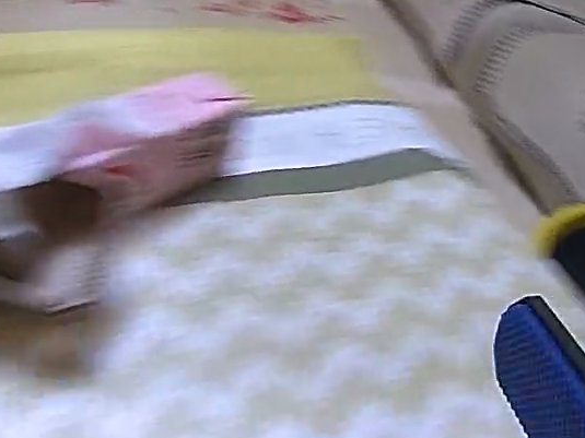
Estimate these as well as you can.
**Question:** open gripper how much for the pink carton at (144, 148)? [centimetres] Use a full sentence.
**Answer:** The width of the pink carton at (144, 148) is 6.2 cm.

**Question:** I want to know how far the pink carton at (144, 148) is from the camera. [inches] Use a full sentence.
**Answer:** The z-distance from the camera to the pink carton at (144, 148) is 13.3 in.

